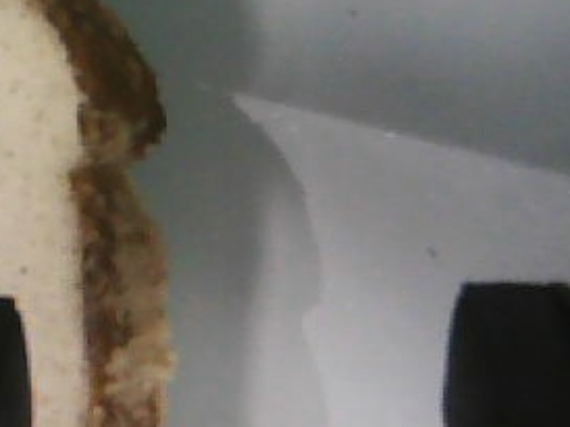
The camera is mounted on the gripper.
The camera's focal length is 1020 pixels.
Give me the depth of the surface at (477,307). I need it in millimetres. Format: JSON

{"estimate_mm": 101}

what depth is the surface at (152,178) at
I need it in millimetres. Format: JSON

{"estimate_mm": 192}

Give the depth of the surface at (360,336) relative to the camera. I need it in millimetres. Format: JSON

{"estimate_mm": 160}

Pick the farther one: the surface at (550,307) or the surface at (256,255). Format: JSON

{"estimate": "surface at (256,255)"}

How far would I have to move to get from the surface at (550,307) to the surface at (458,319) in a straight line in millimetres? Format: JSON

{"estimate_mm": 8}

between the surface at (504,123) and the surface at (458,319) which is further from camera
Format: JSON

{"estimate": "surface at (504,123)"}

Roughly how far is the surface at (477,307) from the surface at (360,336) in the actual scene in millimetres? Format: JSON

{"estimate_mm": 60}

Next, the distance between the surface at (504,123) and the surface at (256,255). I need it in millimetres. Format: JSON

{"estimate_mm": 52}

